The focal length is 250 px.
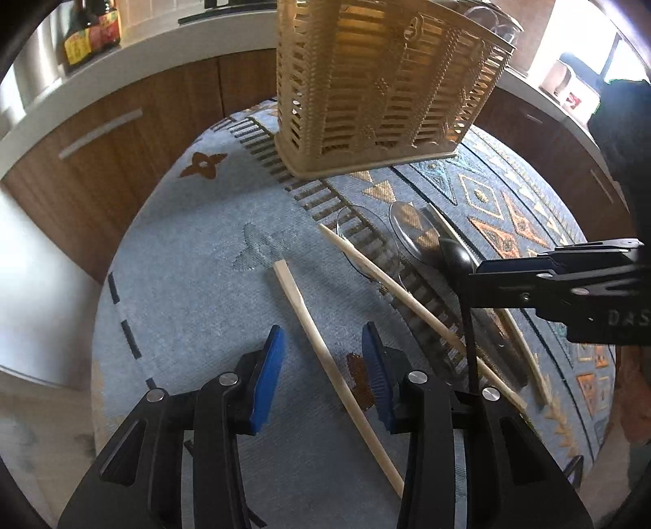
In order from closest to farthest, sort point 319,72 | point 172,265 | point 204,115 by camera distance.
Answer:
point 319,72 → point 172,265 → point 204,115

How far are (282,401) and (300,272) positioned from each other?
7.4cm

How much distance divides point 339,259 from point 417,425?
0.351 feet

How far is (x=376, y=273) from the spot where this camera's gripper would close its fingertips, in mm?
48

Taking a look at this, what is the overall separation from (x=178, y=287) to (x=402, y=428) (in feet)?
0.45

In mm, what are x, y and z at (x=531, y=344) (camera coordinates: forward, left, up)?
(140, -162, -59)

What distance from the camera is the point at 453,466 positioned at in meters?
0.04

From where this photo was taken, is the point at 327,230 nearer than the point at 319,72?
No

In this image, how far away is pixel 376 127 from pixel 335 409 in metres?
0.18

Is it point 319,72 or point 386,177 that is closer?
point 319,72

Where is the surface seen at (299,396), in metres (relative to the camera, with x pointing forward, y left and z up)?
(0.116, 0.013, -0.065)

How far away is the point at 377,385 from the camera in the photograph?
0.289 feet

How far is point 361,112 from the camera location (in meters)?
0.14

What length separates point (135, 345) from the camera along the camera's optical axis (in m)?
0.11

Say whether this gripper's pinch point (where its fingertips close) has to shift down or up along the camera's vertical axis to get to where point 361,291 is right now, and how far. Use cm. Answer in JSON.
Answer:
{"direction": "up", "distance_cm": 2.2}

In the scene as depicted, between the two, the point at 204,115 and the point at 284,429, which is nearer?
the point at 284,429

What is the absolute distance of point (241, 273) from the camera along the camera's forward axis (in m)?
0.14

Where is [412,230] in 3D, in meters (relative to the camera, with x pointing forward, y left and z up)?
(0.169, -0.062, 0.028)

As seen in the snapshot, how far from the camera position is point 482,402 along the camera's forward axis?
62 mm

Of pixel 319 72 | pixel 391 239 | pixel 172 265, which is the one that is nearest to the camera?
pixel 319 72

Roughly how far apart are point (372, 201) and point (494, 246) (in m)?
0.11

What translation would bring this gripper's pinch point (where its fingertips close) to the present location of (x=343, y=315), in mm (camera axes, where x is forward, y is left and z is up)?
(7, -10, 9)

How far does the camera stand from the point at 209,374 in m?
0.11

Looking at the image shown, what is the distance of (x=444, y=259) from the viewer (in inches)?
6.11

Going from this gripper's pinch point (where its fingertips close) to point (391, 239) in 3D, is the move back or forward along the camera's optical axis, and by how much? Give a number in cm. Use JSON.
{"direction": "forward", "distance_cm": 3.3}

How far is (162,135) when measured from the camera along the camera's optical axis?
24.3 centimetres

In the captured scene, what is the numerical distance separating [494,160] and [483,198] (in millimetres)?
99
